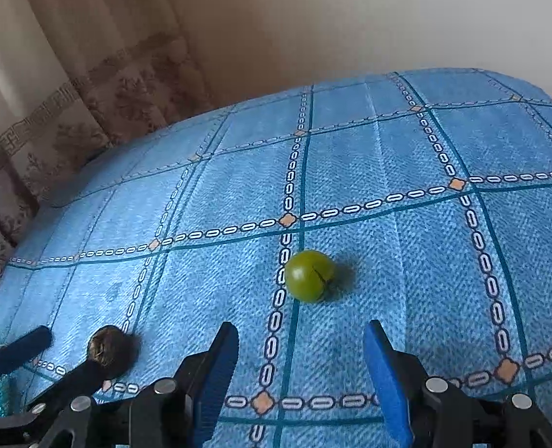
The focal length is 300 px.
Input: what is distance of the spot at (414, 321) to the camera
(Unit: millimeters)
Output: 137 millimeters
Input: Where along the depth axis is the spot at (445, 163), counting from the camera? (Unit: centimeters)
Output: 20.0 centimeters
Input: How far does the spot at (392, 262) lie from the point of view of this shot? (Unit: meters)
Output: 0.165 meters
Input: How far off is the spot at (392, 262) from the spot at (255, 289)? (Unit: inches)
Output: 3.4 inches
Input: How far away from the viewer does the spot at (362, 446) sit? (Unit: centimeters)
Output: 10.3 centimeters
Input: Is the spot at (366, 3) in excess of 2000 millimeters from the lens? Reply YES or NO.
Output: NO
